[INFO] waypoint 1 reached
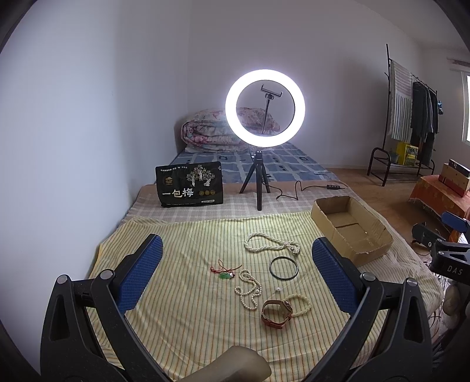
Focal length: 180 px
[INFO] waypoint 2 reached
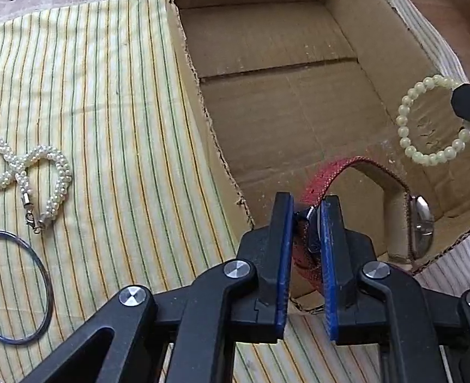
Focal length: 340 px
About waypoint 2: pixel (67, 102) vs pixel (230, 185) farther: pixel (67, 102)
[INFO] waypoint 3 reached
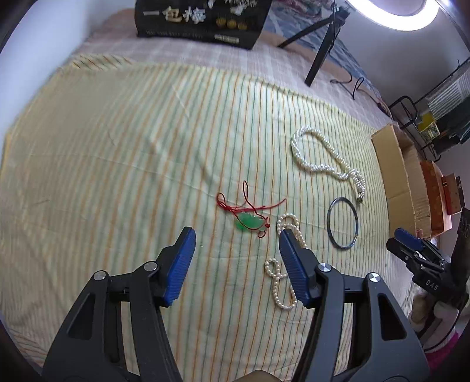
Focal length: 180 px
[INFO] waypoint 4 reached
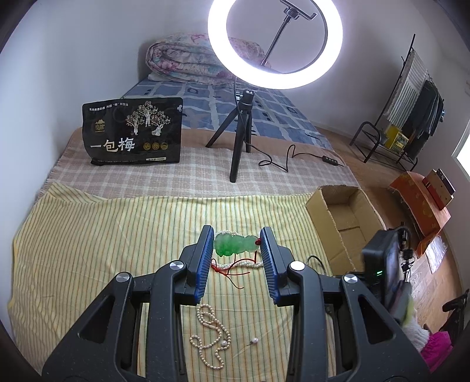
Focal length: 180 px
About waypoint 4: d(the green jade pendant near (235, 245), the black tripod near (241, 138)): 303 millimetres
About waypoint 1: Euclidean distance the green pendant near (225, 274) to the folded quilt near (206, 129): 1088 millimetres
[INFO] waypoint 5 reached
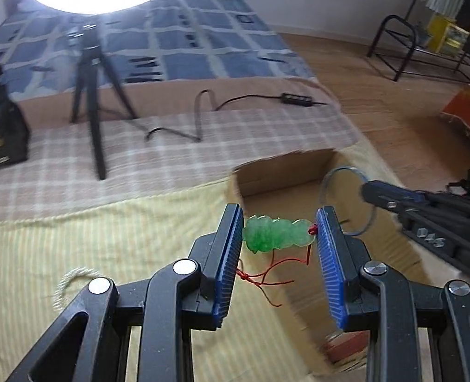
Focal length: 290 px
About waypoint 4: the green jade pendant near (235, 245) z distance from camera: 117 millimetres
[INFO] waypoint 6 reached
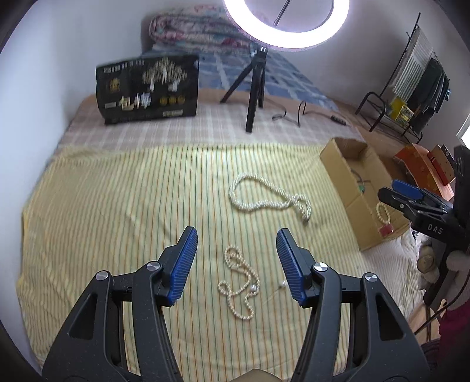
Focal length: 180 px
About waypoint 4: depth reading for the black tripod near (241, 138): 384 millimetres
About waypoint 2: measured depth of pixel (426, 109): 222 millimetres
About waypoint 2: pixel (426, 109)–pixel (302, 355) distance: 199 millimetres
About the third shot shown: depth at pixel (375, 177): 264 millimetres
